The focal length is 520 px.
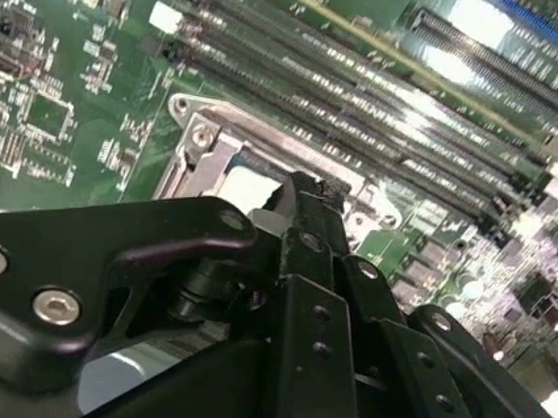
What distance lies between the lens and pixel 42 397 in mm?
67

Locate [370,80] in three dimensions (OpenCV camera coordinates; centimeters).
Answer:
(3.3, -4.6, 19.0)

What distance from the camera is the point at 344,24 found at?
0.606 ft

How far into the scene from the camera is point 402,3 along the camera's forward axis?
0.182 m

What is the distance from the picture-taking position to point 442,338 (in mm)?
112

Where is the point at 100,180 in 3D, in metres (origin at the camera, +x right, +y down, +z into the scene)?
(-0.073, -0.012, 0.214)

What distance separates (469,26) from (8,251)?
0.166 meters

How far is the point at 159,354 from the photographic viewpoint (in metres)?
0.248

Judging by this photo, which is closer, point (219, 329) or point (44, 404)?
point (44, 404)

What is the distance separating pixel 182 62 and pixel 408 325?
0.123m

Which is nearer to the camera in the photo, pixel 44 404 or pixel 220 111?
pixel 44 404

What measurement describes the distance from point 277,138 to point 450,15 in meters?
0.074

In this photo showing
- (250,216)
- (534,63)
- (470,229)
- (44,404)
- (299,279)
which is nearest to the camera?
(44,404)

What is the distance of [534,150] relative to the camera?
0.650 ft

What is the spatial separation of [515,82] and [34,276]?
0.166 meters

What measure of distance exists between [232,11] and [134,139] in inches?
2.46

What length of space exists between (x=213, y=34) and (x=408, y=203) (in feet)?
0.321

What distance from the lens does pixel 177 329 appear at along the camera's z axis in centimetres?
10.4

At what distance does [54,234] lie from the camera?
3.15 inches

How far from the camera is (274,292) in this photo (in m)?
0.099

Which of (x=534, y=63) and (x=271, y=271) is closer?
(x=271, y=271)

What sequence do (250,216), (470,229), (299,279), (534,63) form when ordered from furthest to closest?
1. (470,229)
2. (534,63)
3. (250,216)
4. (299,279)

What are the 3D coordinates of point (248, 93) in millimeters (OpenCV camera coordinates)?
(-11, -42, 195)
